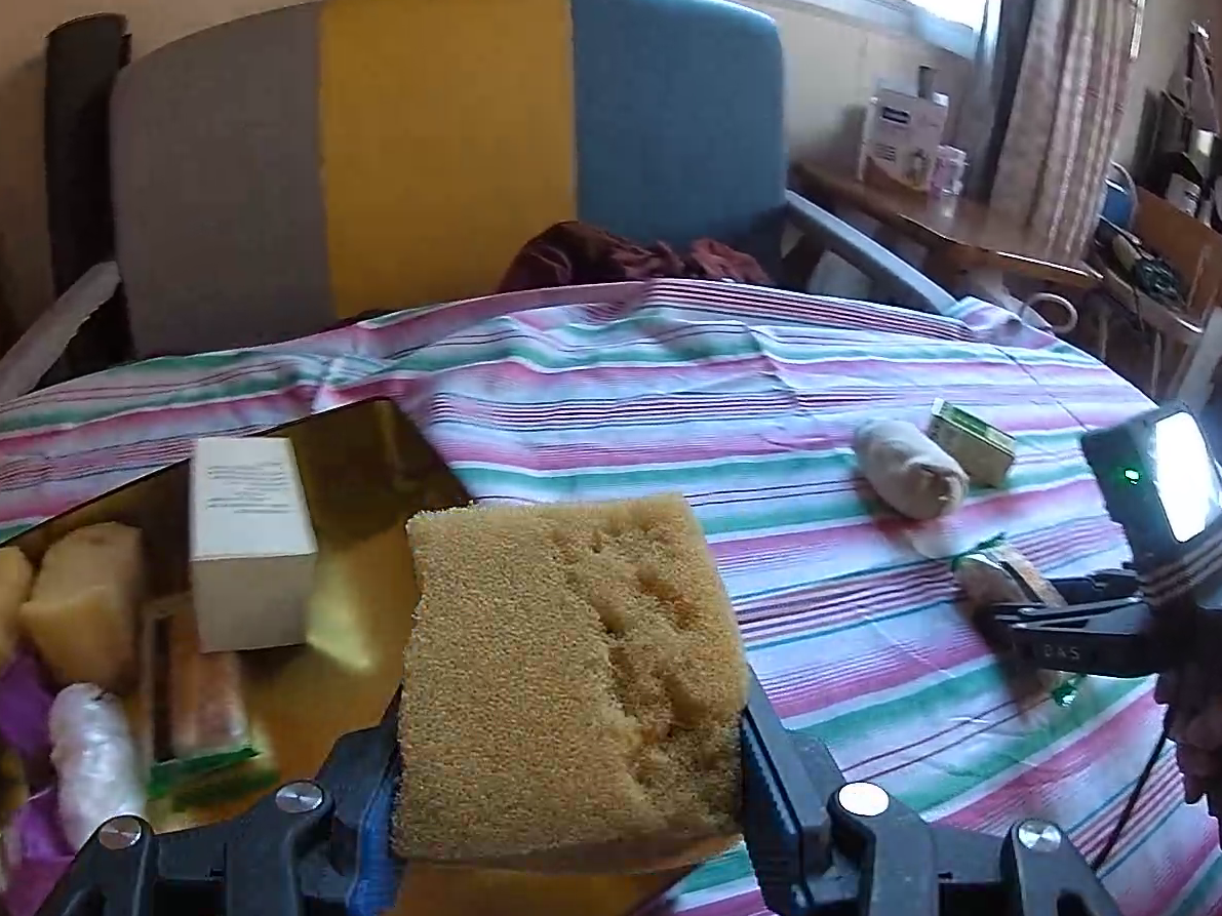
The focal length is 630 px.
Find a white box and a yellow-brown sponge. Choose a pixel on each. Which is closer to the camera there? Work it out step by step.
White box: at (252, 544), depth: about 22.5 cm
Yellow-brown sponge: at (572, 660), depth: about 9.9 cm
Depths: 9.9 < 22.5
Closer to the camera: yellow-brown sponge
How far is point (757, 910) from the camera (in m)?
0.19
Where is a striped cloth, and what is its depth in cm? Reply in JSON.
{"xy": [720, 396], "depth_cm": 44.4}
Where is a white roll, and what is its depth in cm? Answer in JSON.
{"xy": [908, 470], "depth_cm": 33.6}
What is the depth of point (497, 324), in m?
0.47
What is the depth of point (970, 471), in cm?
39.8
